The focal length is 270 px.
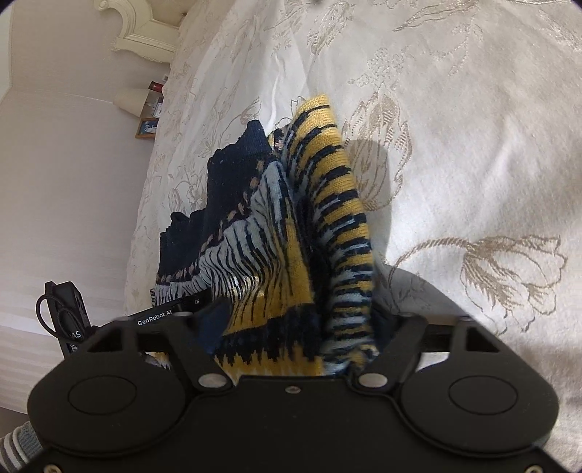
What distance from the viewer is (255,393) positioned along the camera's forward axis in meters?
0.053

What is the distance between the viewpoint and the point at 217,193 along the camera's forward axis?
24.5 cm

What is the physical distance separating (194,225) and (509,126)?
0.346m

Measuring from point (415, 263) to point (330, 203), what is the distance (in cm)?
4.8

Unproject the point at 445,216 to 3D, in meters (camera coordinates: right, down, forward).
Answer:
(0.057, -0.008, 0.090)

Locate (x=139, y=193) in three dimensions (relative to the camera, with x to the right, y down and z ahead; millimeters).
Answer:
(-1050, -309, 1613)

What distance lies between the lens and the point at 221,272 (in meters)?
0.224

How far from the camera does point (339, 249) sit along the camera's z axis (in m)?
0.120

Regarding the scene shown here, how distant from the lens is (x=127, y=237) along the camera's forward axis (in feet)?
4.877

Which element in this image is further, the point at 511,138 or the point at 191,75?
the point at 191,75

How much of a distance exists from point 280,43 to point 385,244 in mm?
233

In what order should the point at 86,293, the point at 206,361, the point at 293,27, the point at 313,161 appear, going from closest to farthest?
the point at 206,361
the point at 313,161
the point at 293,27
the point at 86,293

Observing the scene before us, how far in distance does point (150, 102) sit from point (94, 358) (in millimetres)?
2049

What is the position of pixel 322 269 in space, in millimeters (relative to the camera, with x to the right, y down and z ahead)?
(13, 14, 128)

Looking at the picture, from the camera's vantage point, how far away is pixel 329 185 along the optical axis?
0.125m

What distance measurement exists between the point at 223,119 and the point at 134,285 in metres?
0.599

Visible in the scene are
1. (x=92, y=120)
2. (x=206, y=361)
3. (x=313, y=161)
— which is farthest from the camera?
(x=92, y=120)

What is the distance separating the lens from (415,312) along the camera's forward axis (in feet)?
0.324

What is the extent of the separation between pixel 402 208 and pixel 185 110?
24.95 inches

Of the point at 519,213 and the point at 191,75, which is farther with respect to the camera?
the point at 191,75

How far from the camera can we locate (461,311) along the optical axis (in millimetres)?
81

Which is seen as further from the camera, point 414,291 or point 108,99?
point 108,99

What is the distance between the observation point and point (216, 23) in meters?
0.689
